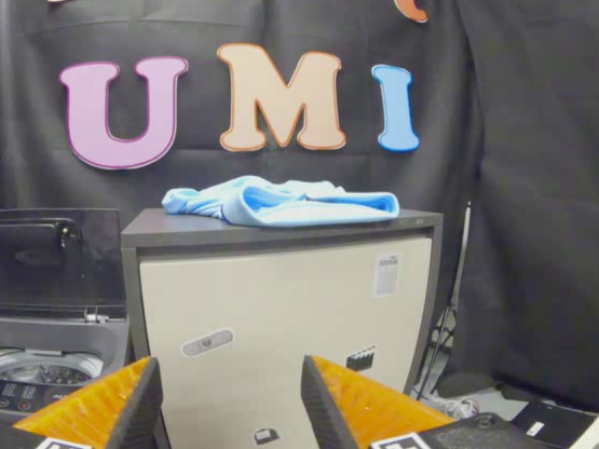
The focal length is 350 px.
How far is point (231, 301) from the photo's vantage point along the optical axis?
352mm

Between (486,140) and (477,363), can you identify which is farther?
(477,363)

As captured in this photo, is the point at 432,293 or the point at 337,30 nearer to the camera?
the point at 432,293

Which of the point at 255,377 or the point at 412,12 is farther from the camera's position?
the point at 412,12

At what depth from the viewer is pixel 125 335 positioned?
1.657 ft

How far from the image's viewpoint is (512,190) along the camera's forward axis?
108.3 centimetres

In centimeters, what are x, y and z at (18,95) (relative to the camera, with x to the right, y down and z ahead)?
(-65.1, -35.8, 58.9)

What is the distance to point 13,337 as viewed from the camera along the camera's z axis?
47.8cm

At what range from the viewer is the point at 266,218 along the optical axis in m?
0.344

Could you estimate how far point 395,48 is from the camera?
94.0 centimetres

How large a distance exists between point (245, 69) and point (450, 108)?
0.683 meters

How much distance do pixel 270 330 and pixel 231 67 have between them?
2.224 ft

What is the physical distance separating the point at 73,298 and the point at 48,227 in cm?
16.0

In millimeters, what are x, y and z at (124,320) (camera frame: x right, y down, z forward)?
(-306, 201, 557)

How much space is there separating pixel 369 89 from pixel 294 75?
9.16 inches

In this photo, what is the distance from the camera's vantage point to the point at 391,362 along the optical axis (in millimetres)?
471

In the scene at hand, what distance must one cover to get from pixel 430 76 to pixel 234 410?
1.146 metres

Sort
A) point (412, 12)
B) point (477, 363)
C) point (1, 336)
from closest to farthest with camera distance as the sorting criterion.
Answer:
point (1, 336) → point (412, 12) → point (477, 363)

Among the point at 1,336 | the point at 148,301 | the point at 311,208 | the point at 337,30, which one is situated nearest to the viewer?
the point at 148,301

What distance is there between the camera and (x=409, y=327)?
1.541ft

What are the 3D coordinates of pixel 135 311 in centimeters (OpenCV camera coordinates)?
(-15.8, 10.0, 31.0)

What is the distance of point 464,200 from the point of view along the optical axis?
1.140 metres

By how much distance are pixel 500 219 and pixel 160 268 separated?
118.4 centimetres
